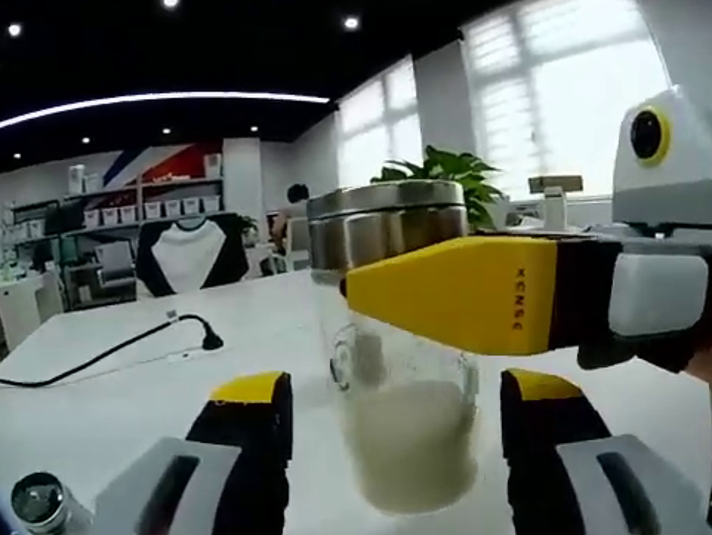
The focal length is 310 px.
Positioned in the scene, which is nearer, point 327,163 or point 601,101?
point 601,101

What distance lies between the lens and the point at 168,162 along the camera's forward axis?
4.20 meters

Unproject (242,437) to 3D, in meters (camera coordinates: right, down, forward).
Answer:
(-0.035, 0.050, 0.077)

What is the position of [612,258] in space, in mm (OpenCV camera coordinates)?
(59, -1, 54)

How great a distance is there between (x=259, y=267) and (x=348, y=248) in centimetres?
296.1

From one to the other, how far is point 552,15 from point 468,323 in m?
2.77

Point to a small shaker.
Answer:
(42, 504)

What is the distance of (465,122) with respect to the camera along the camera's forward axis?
7.828 ft

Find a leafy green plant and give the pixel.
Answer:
[437,174]

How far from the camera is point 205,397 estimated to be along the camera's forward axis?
1.031 feet

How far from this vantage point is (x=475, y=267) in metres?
0.06

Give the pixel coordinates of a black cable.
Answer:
[96, 359]

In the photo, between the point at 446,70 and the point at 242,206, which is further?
the point at 242,206

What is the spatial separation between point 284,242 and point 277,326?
7.279 feet

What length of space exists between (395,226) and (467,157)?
2.690 ft

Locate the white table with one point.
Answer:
[138,374]

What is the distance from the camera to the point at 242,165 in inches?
188.11

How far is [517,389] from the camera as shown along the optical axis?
0.289 feet

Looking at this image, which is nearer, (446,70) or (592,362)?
(592,362)

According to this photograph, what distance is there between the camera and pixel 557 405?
0.07 meters

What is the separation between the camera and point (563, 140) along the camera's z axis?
1737mm
